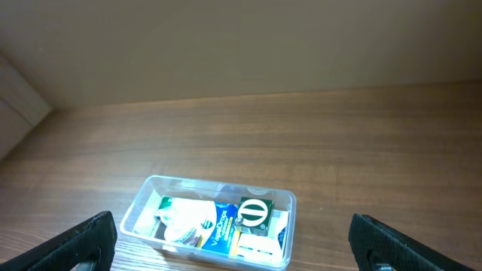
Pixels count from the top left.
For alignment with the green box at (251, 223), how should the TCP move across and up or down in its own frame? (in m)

0.022 m to the right and 0.256 m down

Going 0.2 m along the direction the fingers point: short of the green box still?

yes

